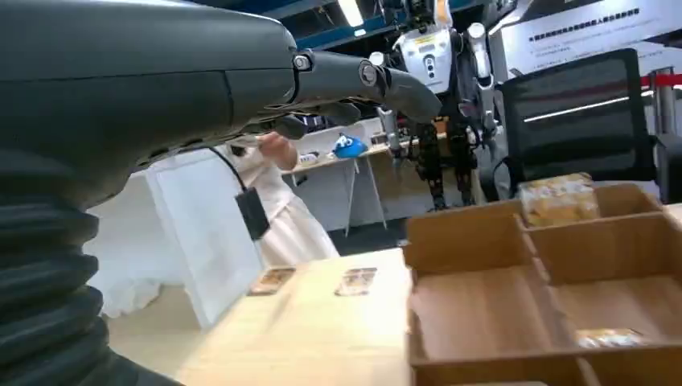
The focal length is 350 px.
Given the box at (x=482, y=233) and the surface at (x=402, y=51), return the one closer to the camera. The box at (x=482, y=233)
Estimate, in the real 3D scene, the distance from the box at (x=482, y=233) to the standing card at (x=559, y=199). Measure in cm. 7.0 cm
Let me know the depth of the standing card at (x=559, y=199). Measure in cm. 29.1 cm
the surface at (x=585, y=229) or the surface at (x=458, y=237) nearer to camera The surface at (x=585, y=229)
